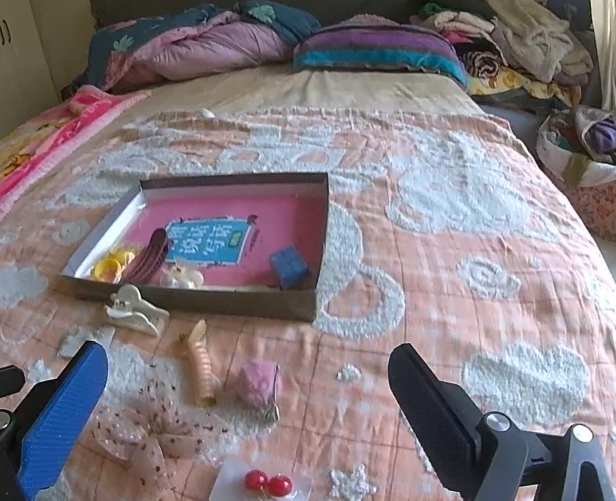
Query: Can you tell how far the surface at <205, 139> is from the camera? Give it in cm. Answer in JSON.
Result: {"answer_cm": 67.6}
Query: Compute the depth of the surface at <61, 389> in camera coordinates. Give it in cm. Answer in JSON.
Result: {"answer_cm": 7.4}
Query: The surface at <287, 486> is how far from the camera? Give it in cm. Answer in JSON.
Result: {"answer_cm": 20.4}
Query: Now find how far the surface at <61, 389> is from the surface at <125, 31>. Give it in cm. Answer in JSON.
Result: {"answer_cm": 161.1}
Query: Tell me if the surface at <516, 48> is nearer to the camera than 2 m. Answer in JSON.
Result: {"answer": true}
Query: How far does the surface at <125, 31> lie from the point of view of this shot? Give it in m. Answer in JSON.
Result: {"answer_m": 1.145}
